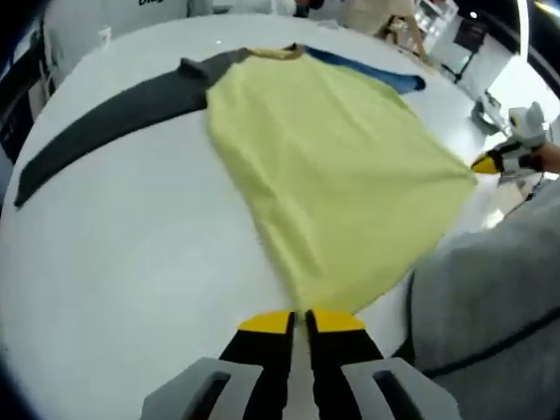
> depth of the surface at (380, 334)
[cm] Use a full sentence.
The surface at (380, 334) lies at roughly 12.2 cm from the camera.
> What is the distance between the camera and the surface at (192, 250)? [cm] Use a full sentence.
From where the picture was taken, the surface at (192, 250) is about 13.6 cm away.
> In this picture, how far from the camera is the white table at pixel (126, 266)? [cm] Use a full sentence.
Measured from the camera, the white table at pixel (126, 266) is 11.9 cm away.
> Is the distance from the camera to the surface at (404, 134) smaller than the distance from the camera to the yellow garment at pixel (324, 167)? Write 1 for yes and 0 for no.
0
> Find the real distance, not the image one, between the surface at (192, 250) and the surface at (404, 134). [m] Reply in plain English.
Straight-line distance, the surface at (192, 250) to the surface at (404, 134): 0.310 m.
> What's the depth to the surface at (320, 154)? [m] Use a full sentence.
In camera coordinates, the surface at (320, 154) has a depth of 0.199 m.
